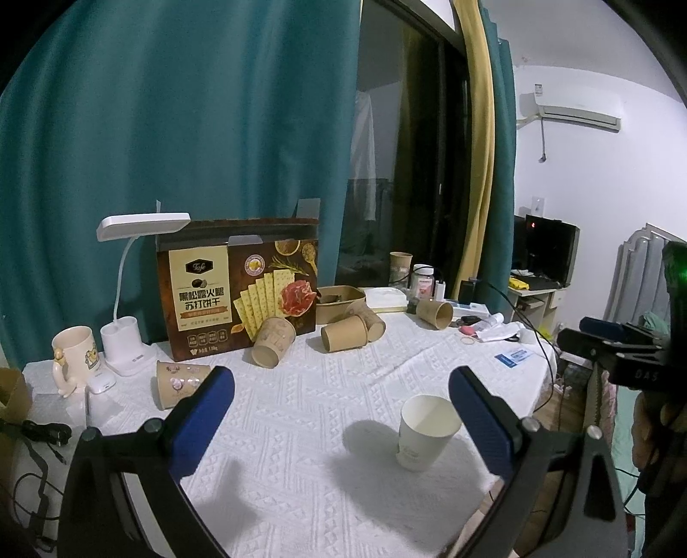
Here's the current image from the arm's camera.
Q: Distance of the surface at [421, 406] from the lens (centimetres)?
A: 28.9 cm
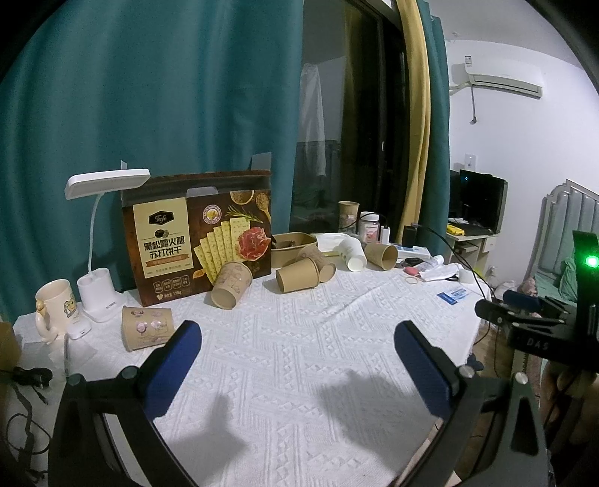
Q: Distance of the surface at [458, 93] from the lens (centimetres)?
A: 142.6 cm
